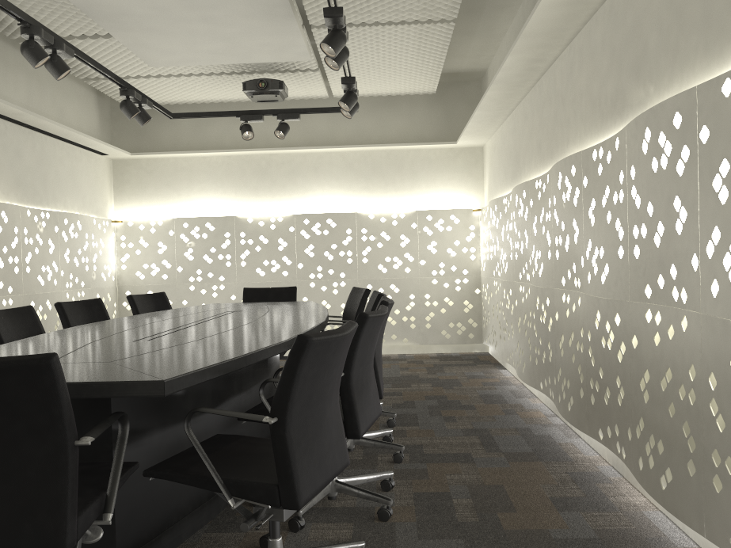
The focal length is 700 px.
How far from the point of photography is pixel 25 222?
520 cm

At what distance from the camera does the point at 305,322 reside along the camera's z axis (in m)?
3.25

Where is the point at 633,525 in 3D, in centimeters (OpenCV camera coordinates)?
(92, 86, 242)

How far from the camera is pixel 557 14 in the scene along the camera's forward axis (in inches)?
125

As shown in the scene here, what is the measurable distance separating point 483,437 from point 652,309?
4.81 feet

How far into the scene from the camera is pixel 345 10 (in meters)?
4.37

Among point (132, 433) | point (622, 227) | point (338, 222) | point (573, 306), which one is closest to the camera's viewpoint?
point (132, 433)

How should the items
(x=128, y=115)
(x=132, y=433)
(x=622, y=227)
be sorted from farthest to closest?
(x=128, y=115) → (x=622, y=227) → (x=132, y=433)

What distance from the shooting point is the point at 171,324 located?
3367mm

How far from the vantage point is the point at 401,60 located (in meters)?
5.51

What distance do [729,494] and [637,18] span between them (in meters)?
1.74

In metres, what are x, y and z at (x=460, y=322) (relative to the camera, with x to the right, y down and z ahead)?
(0.92, 0.47, 6.80)

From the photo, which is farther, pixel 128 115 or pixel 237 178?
pixel 237 178

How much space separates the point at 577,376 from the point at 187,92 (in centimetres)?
445

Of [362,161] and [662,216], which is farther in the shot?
[362,161]

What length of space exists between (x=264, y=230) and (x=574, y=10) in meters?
4.26

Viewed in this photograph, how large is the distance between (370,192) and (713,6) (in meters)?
4.99

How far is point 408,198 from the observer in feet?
22.8

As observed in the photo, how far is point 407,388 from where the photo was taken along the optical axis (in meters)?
5.10

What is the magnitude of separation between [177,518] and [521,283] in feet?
10.2

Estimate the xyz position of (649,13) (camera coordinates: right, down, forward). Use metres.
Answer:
(1.02, -0.94, 2.55)

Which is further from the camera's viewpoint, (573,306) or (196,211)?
(196,211)

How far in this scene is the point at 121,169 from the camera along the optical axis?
23.1 ft
